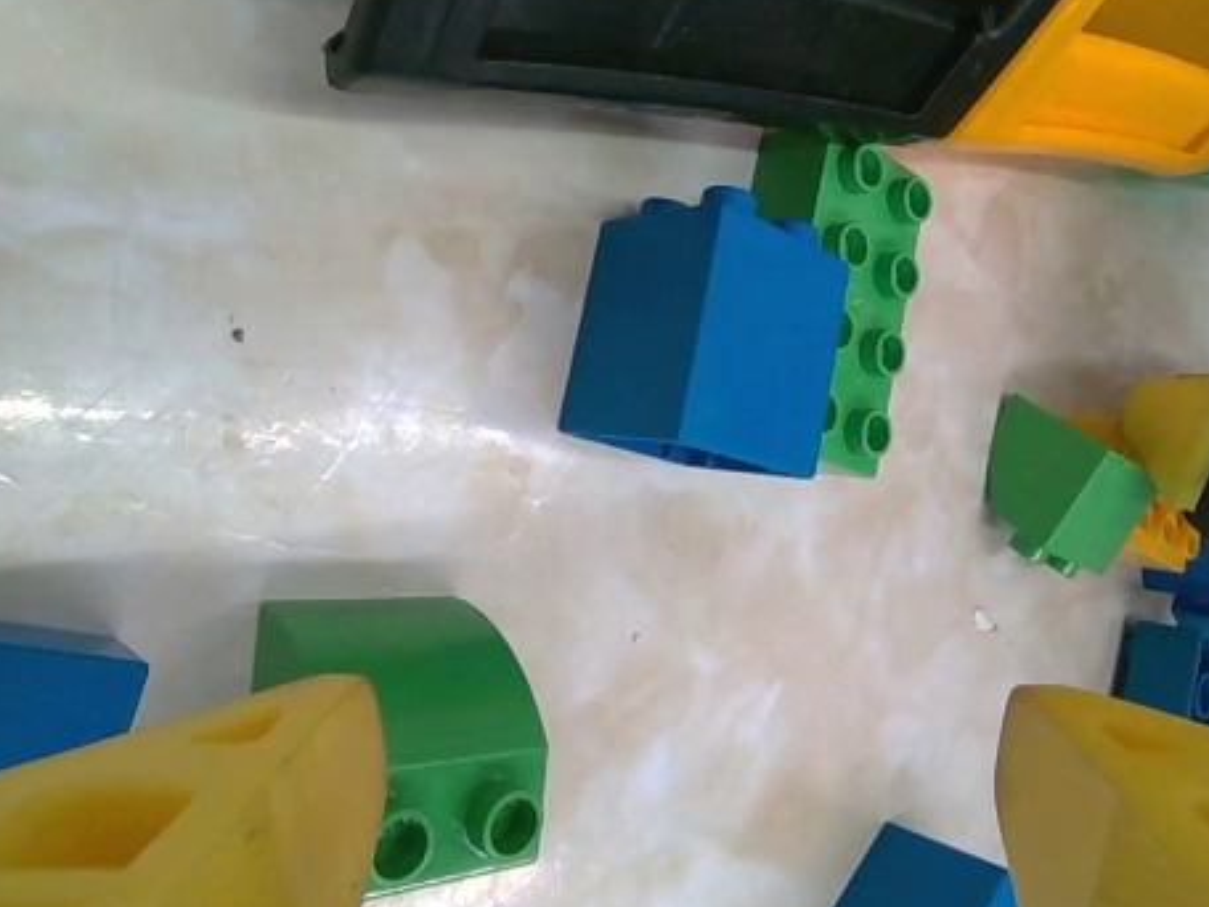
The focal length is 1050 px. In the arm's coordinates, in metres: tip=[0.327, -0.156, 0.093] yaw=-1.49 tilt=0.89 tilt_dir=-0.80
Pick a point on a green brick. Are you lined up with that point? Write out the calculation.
Green brick: pixel (462, 722)
Where the gripper would land if lowered vertically: (349, 621)
Offset right in the image ≈ 0.009 m
Offset up in the image ≈ -0.012 m
Image right, in the arm's axes = (cos(yaw), sin(yaw)) = (cos(-1.49), sin(-1.49)) = (0.081, -0.997)
Image up, in the arm's axes = (-sin(yaw), cos(yaw)) = (0.997, 0.081)
Move = offset right · image right + offset up · image up = 0.009 · (0.081, -0.997) + (-0.012) · (0.997, 0.081) = (-0.011, -0.010) m
New position = tip + move = (0.327, -0.156) + (-0.011, -0.010) = (0.316, -0.166) m
Distance to move = √((-0.011)² + (-0.010)²) = 0.015 m
Lined up (within 0.02 m)? 0.015 < 0.02, so yes
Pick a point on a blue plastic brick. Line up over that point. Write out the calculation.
Blue plastic brick: pixel (703, 359)
Where the gripper would land if lowered vertically: (349, 621)
Offset right in the image ≈ 0.045 m
Offset up in the image ≈ 0.037 m
Image right, in the arm's axes = (cos(yaw), sin(yaw)) = (cos(-1.49), sin(-1.49)) = (0.081, -0.997)
Image up, in the arm's axes = (-sin(yaw), cos(yaw)) = (0.997, 0.081)
Move = offset right · image right + offset up · image up = 0.045 · (0.081, -0.997) + 0.037 · (0.997, 0.081) = (0.041, -0.042) m
New position = tip + move = (0.327, -0.156) + (0.041, -0.042) = (0.368, -0.198) m
Distance to move = √(0.041² + (-0.042)²) = 0.059 m
Lined up before the move (within 0.02 m)? 0.059 ≥ 0.02, so no
